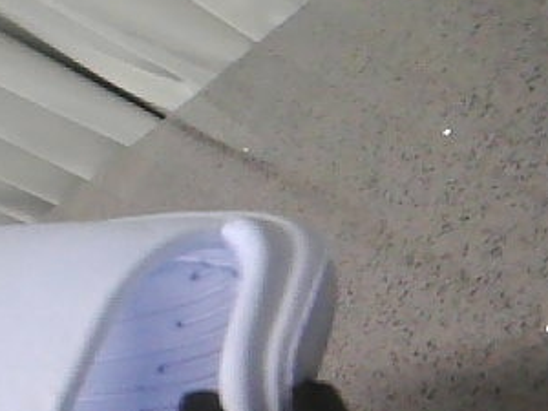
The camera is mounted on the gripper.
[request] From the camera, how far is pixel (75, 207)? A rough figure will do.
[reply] about 122 cm
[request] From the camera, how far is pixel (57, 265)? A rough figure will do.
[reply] about 17 cm
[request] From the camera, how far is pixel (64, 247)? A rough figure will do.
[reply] about 17 cm
